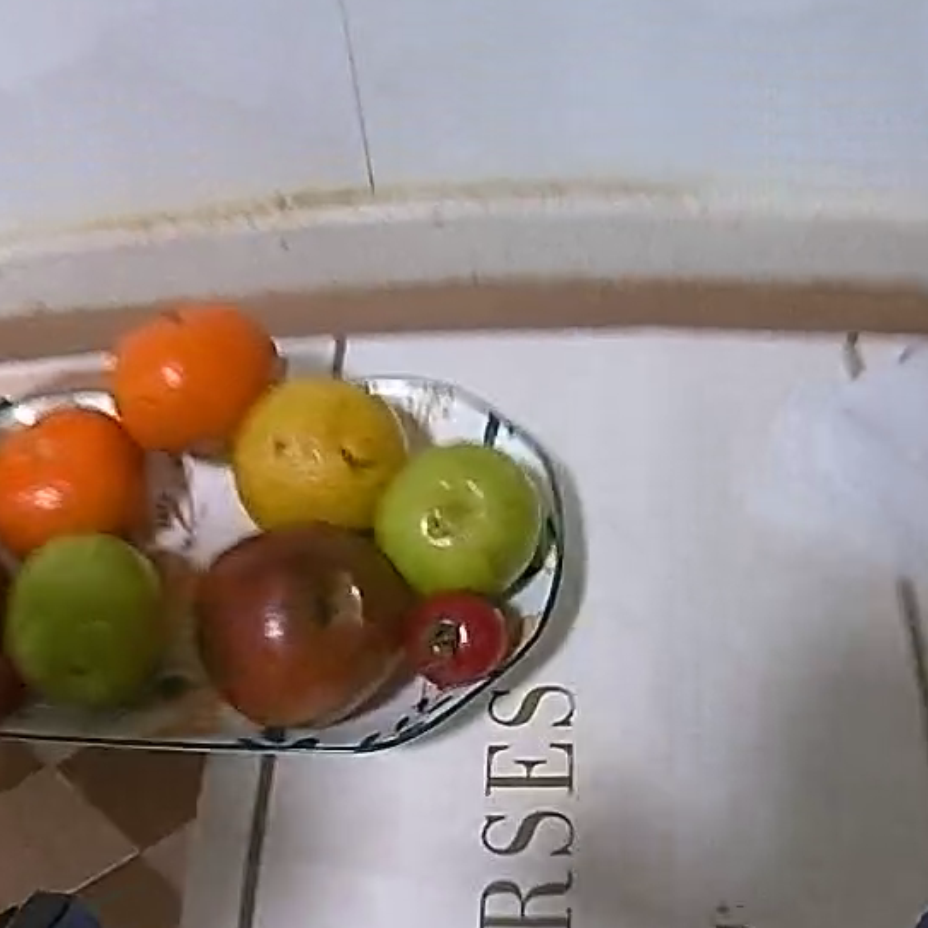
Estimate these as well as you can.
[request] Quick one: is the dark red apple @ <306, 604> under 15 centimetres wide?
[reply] Yes.
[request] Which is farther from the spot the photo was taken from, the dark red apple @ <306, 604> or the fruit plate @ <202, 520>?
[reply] The fruit plate.
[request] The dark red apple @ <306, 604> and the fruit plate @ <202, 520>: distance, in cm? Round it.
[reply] 12 centimetres.
